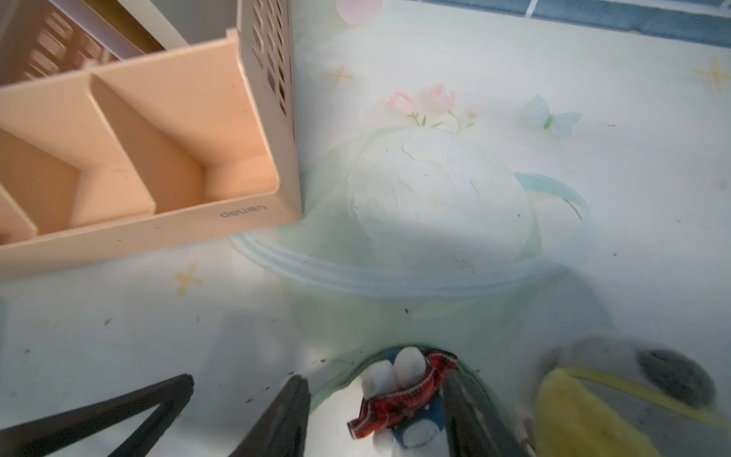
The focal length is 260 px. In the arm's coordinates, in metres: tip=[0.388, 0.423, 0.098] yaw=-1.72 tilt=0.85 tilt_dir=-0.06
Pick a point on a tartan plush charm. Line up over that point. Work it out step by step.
Tartan plush charm: at (392, 408)
Spot straight below the gripper: (377, 374)
Offset right in the picture ~ 0.007 m
Offset up in the picture ~ -0.013 m
Picture right, in the arm's axes = (cos(yaw), sin(yaw)) = (cos(-1.72), sin(-1.72)) = (-0.149, -0.989)
Picture up, in the arm's axes = (-sin(yaw), cos(yaw)) = (0.989, -0.149)
Move = offset right * picture right + offset up * picture up = 0.007 * (-0.149, -0.989) + (-0.013) * (0.989, -0.149) = (-0.014, -0.005) m
New position = tip + move = (0.388, 0.423) + (-0.014, -0.005) = (0.374, 0.418) m
Distance to move = sqrt((-0.014)**2 + (-0.005)**2) = 0.015 m
Lined up before moving (within 0.02 m)? 0.015 < 0.02, so yes
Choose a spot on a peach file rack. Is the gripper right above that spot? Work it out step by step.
Peach file rack: at (148, 151)
Spot straight below the gripper: (377, 374)
Offset right in the picture ~ -0.140 m
Offset up in the picture ~ 0.116 m
Picture right, in the arm's axes = (cos(yaw), sin(yaw)) = (cos(-1.72), sin(-1.72)) = (-0.149, -0.989)
Picture up, in the arm's axes = (-sin(yaw), cos(yaw)) = (0.989, -0.149)
Move = offset right * picture right + offset up * picture up = -0.140 * (-0.149, -0.989) + 0.116 * (0.989, -0.149) = (0.136, 0.121) m
New position = tip + move = (0.388, 0.423) + (0.136, 0.121) = (0.524, 0.544) m
Distance to move = sqrt(0.136**2 + 0.121**2) = 0.182 m
Lined up (within 0.02 m)? 0.182 >= 0.02, so no
